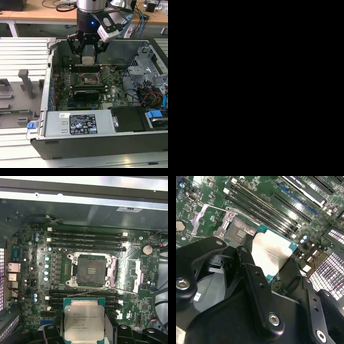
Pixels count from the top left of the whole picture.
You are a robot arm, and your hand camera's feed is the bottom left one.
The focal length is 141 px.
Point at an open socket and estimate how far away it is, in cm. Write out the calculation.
Position in the image: (90, 269)
Edges: (71, 269), (114, 272)
Span in pixels = √((114 − 71)² + (272 − 269)²) = 43 px
True span ≈ 9.1 cm
Depth = focal length × true span / span in pixels = 141 × 9.1 / 43 = 29.8 cm
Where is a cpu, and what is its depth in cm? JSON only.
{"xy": [84, 322], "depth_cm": 14.4}
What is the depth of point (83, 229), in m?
0.29
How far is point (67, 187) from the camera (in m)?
0.14
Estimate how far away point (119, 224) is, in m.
0.26
